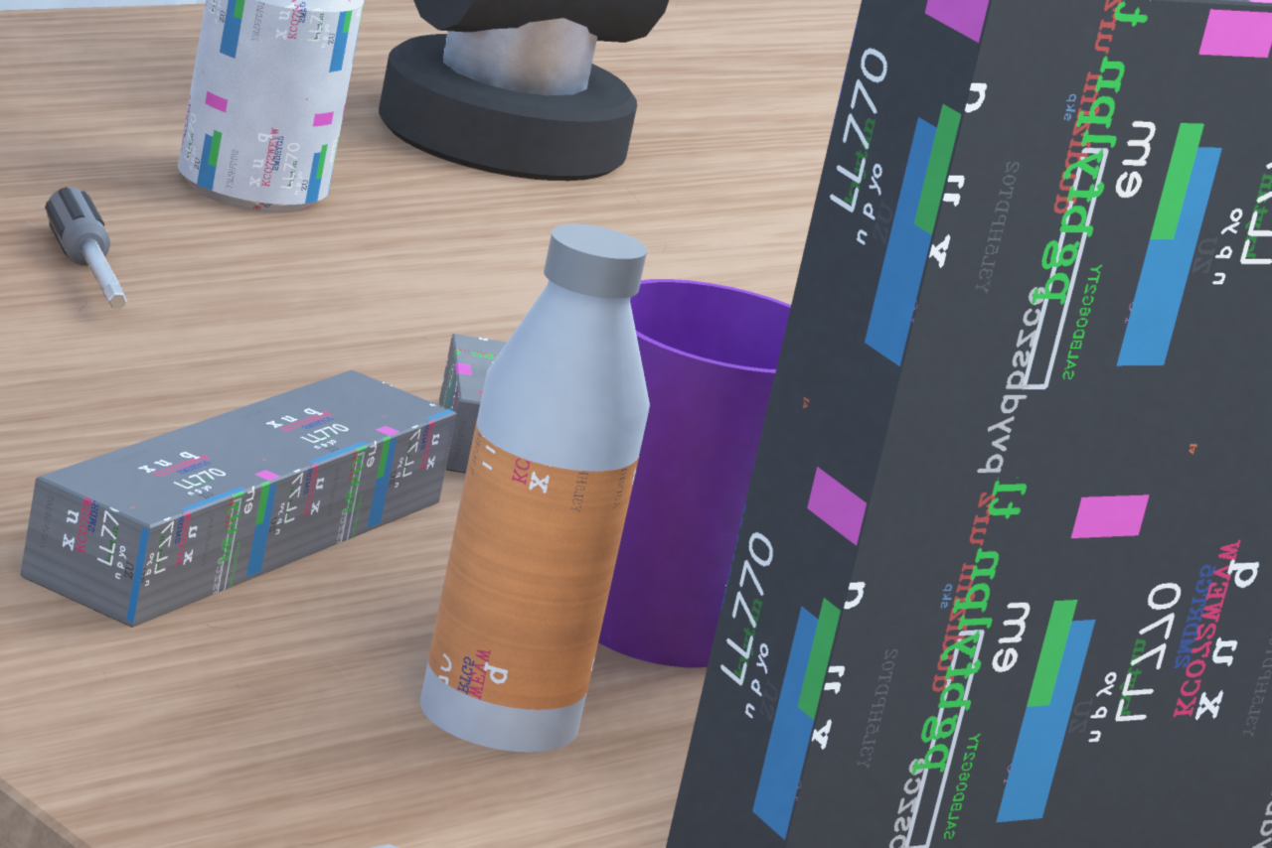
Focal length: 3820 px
spatial distance the bottle near (x=544, y=504) to the screwdriver near (x=83, y=237): 42 centimetres
the box near (x=235, y=495) camera depth: 126 centimetres
pixel (x=505, y=383) depth from viewpoint: 117 centimetres
pixel (x=343, y=413) / the box near (x=235, y=495) distance: 10 centimetres
estimated 3D distance, pixel (x=1262, y=406) to pixel (x=649, y=49): 98 centimetres
sensor-to-screwdriver near (x=83, y=237) distance: 154 centimetres
the bottle near (x=544, y=504) depth value: 117 centimetres
depth reading for pixel (x=1212, y=805): 117 centimetres
